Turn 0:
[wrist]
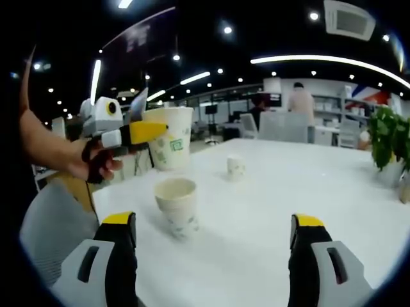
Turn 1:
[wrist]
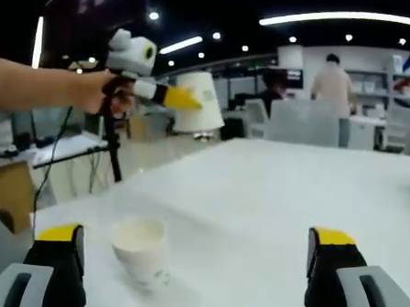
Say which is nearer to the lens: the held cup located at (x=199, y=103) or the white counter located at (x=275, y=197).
the held cup

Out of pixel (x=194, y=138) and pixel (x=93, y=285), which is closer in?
pixel (x=93, y=285)

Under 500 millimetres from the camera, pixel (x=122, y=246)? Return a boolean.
true

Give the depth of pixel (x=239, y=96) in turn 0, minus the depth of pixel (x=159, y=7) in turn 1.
2440 millimetres

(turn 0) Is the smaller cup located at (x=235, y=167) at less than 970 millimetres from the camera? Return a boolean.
true

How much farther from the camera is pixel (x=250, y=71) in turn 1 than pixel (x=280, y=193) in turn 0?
4844 millimetres

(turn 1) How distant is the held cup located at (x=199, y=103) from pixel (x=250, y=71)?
5588 millimetres

